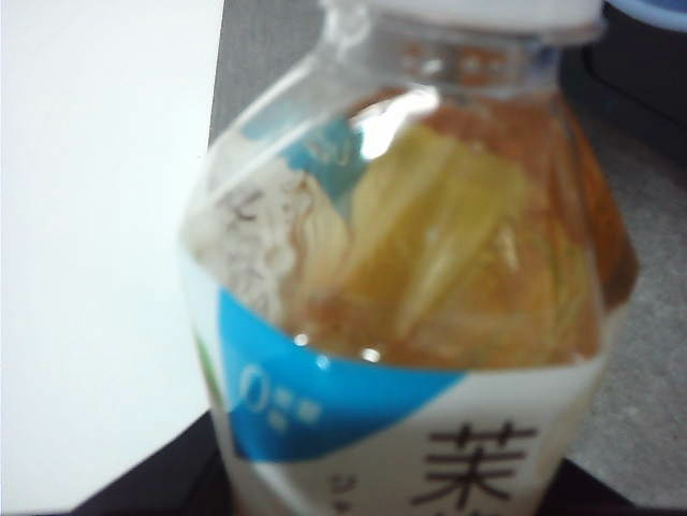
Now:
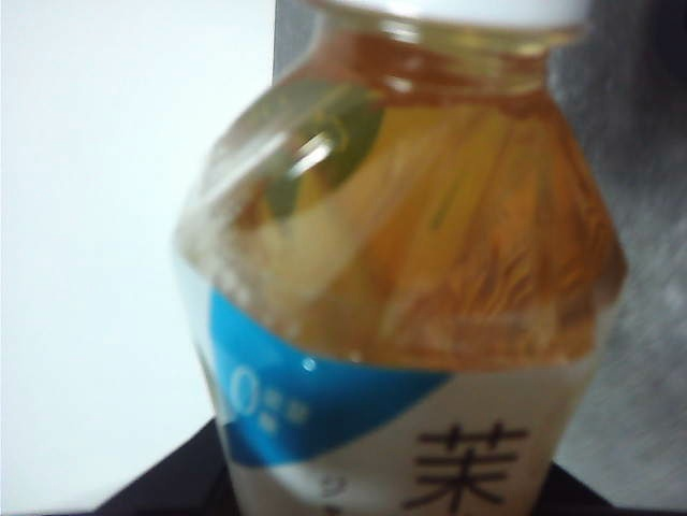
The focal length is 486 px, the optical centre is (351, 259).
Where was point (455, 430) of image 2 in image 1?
on the gripper
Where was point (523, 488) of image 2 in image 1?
on the gripper
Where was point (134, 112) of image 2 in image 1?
[64, 134]
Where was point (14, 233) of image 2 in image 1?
out of view
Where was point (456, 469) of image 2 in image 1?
on the gripper
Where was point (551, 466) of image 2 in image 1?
on the gripper
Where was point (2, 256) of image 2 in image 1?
out of view
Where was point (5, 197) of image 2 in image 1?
out of view
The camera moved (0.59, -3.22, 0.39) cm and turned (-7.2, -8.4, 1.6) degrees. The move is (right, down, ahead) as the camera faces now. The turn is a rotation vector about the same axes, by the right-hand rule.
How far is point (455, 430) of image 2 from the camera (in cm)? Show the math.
Match in image 1: it moves with the camera, so can't triangulate
Depth ≈ 8.7 cm
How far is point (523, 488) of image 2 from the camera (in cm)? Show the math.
Match in image 1: it moves with the camera, so can't triangulate
Depth ≈ 7.0 cm
